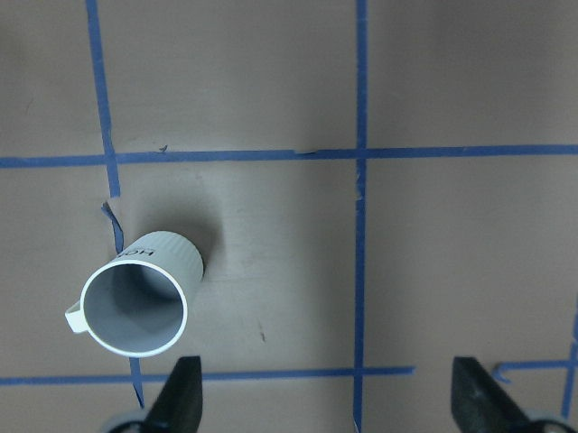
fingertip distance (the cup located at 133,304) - 286 millimeters
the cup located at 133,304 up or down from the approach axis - down
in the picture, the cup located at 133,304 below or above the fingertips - above
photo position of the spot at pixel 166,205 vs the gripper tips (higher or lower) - higher
